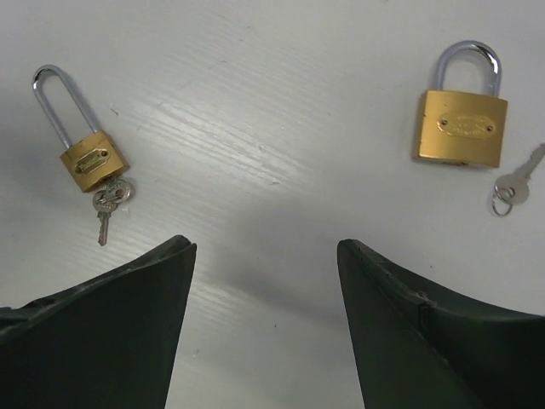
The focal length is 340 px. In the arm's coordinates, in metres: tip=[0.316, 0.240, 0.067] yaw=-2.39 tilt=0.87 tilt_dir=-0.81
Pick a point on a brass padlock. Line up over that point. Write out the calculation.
Brass padlock: at (461, 127)
Spot straight below the gripper: (266, 232)
Offset right in the picture ≈ 0.110 m
Offset up in the picture ≈ 0.062 m
Picture right, in the arm's axes = (cos(yaw), sin(yaw)) = (cos(-2.39), sin(-2.39)) = (-0.731, -0.683)
Picture up, in the arm's axes = (-sin(yaw), cos(yaw)) = (0.683, -0.731)
Move = offset right × picture right + offset up × picture up = 0.110 × (-0.731, -0.683) + 0.062 × (0.683, -0.731) = (-0.038, -0.120) m
New position = tip + move = (0.316, 0.240) + (-0.038, -0.120) = (0.278, 0.120) m
Length of the move = √((-0.038)² + (-0.120)²) = 0.126 m
Lined up already (within 0.02 m)? 0.126 ≥ 0.02, so no
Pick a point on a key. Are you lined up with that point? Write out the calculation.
Key: at (105, 208)
Spot straight below the gripper: (266, 232)
Offset right in the picture ≈ -0.097 m
Offset up in the picture ≈ 0.014 m
Picture right, in the arm's axes = (cos(yaw), sin(yaw)) = (cos(-2.39), sin(-2.39)) = (-0.731, -0.683)
Picture up, in the arm's axes = (-sin(yaw), cos(yaw)) = (0.683, -0.731)
Move = offset right × picture right + offset up × picture up = -0.097 × (-0.731, -0.683) + 0.014 × (0.683, -0.731) = (0.080, 0.056) m
New position = tip + move = (0.316, 0.240) + (0.080, 0.056) = (0.396, 0.296) m
Length of the move = √(0.080² + 0.056²) = 0.098 m
Lined up (within 0.02 m)? 0.098 ≥ 0.02, so no
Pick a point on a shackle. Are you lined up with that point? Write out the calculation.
Shackle: at (49, 70)
Spot straight below the gripper: (266, 232)
Offset right in the picture ≈ -0.133 m
Offset up in the picture ≈ 0.098 m
Picture right, in the arm's axes = (cos(yaw), sin(yaw)) = (cos(-2.39), sin(-2.39)) = (-0.731, -0.683)
Picture up, in the arm's axes = (-sin(yaw), cos(yaw)) = (0.683, -0.731)
Move = offset right × picture right + offset up × picture up = -0.133 × (-0.731, -0.683) + 0.098 × (0.683, -0.731) = (0.164, 0.019) m
New position = tip + move = (0.316, 0.240) + (0.164, 0.019) = (0.480, 0.259) m
Length of the move = √(0.164² + 0.019²) = 0.165 m
Lined up (within 0.02 m)? 0.165 ≥ 0.02, so no
